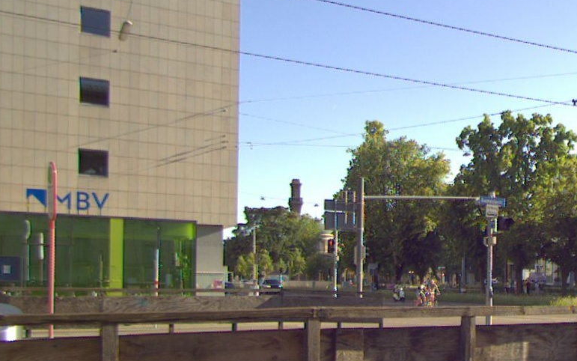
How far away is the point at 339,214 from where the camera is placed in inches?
1399

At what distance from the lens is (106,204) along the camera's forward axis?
3920 cm

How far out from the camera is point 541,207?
182ft

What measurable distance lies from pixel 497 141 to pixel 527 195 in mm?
7626

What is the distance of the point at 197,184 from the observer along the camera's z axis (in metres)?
40.6

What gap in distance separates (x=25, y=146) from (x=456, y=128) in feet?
126

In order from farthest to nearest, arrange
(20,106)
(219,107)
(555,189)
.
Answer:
(555,189), (219,107), (20,106)

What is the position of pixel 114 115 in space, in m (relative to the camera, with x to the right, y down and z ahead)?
(-8.18, -2.88, 39.81)

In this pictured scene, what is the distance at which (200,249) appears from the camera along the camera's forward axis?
133 feet

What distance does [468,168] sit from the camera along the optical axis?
70.3 metres

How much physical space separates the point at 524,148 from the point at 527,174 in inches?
90.4

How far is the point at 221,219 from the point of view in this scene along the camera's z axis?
40.8 meters

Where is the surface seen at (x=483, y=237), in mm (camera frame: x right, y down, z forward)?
(19413, 5231, 71839)

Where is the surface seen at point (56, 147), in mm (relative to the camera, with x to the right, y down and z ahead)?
(-10586, -1341, 38921)

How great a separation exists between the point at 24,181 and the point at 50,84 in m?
4.62

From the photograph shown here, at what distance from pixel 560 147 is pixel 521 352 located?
200 ft

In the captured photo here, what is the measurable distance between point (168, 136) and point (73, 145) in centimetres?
434

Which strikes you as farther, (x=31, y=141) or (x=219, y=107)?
(x=219, y=107)

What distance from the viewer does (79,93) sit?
1809 inches

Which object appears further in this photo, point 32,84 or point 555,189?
point 555,189

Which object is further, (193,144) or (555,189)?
(555,189)

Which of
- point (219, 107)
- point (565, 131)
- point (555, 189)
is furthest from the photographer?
point (565, 131)

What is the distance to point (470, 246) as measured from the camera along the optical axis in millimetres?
69591
